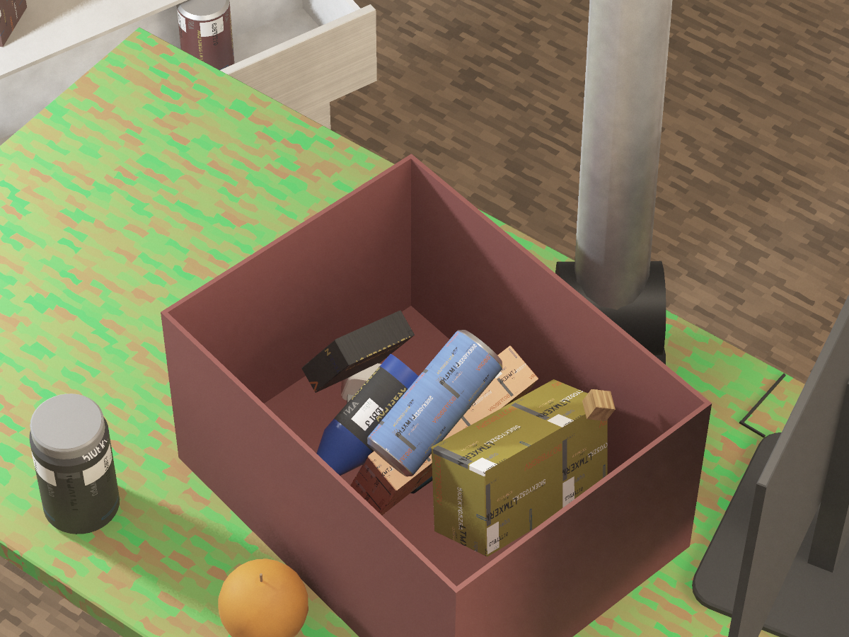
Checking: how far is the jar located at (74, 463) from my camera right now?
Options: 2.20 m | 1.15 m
2.20 m
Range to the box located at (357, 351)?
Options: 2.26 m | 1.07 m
2.26 m
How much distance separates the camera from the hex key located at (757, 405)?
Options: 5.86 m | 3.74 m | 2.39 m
2.39 m
